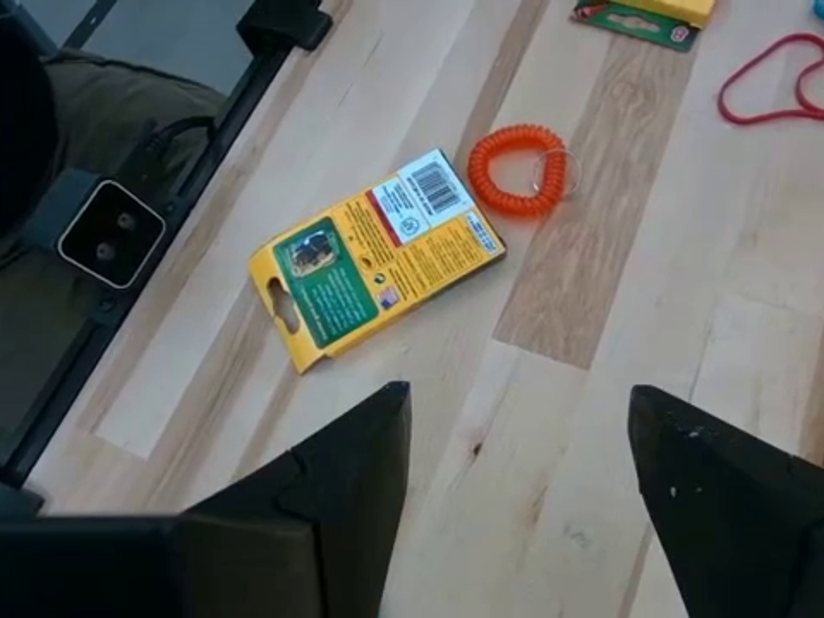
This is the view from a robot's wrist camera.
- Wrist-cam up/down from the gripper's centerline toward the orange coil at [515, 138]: up
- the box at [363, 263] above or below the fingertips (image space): above
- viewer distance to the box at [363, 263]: 26.8 centimeters
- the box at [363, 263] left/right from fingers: 6.2 centimeters left
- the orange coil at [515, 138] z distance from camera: 28.9 centimeters
